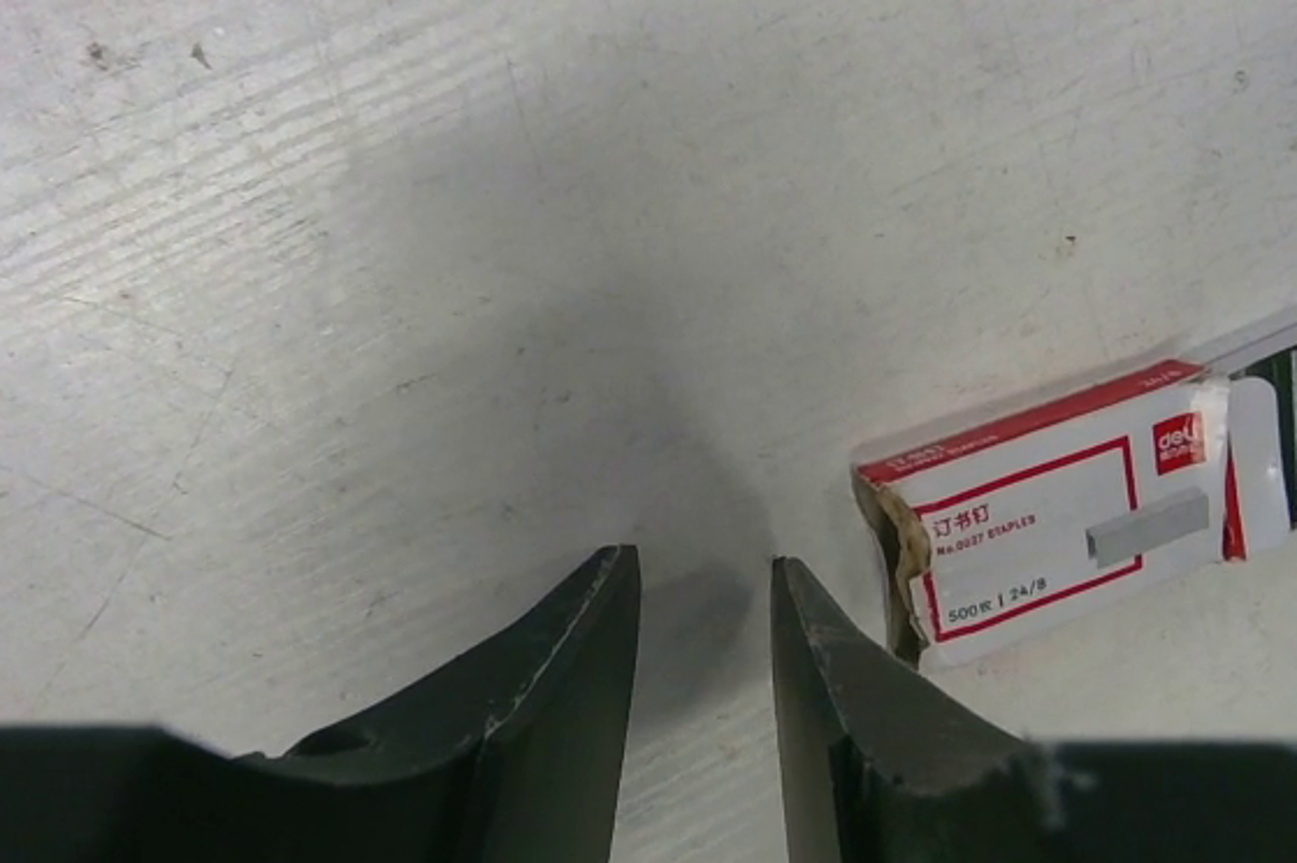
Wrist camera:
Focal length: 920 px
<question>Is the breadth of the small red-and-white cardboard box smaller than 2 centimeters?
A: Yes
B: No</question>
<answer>B</answer>
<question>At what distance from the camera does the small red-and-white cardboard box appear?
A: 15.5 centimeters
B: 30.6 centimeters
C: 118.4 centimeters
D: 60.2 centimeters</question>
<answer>A</answer>
